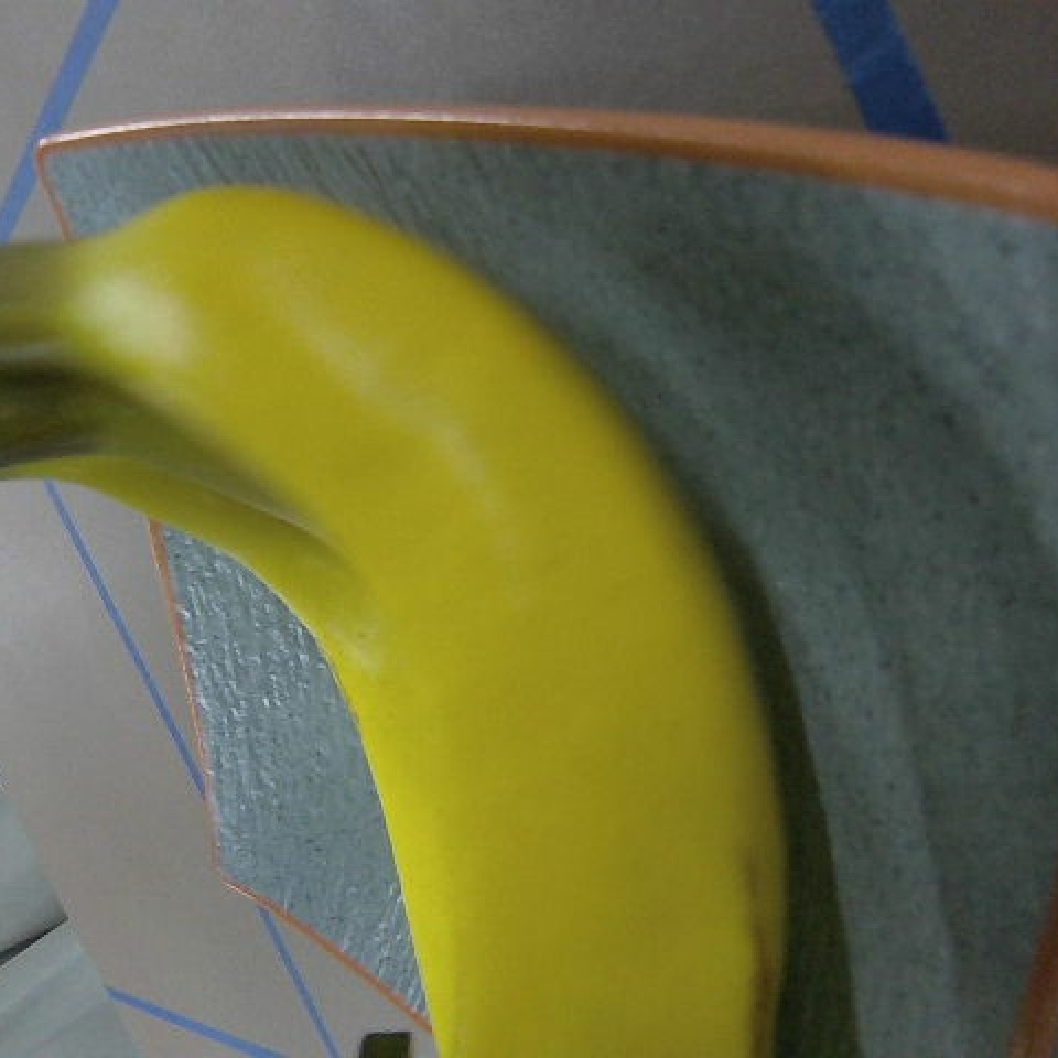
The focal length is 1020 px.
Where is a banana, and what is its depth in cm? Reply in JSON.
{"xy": [252, 362], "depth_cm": 11.5}
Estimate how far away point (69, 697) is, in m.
0.572
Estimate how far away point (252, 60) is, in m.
0.252
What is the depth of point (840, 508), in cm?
12.8
